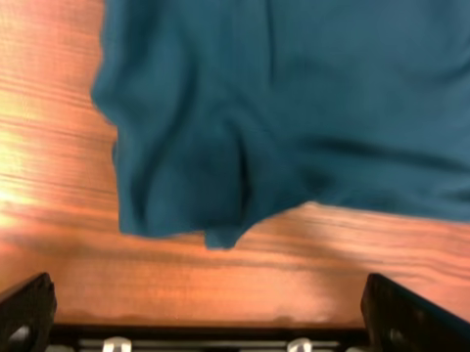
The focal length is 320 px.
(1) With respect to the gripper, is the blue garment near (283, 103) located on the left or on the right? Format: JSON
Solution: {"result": "right"}
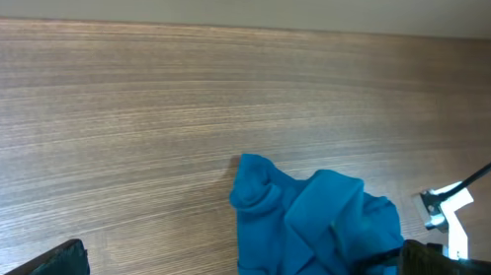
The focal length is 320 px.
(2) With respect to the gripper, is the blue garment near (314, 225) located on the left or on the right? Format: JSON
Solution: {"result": "right"}
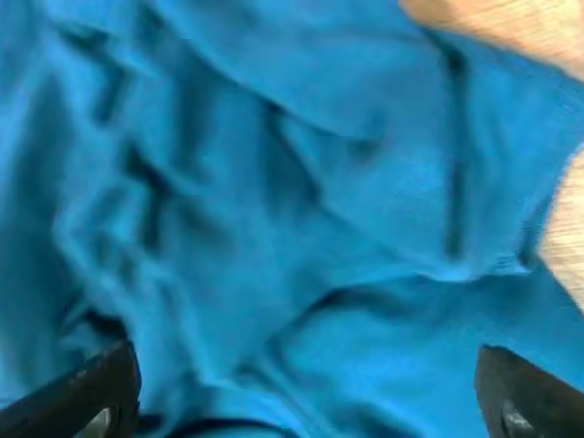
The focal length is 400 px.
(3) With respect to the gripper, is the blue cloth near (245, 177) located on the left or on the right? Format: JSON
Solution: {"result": "left"}
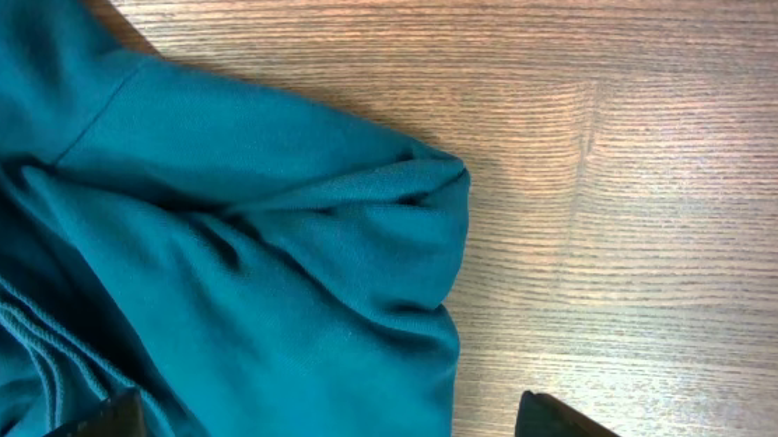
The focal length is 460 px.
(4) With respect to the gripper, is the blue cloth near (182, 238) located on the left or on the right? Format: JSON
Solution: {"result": "left"}
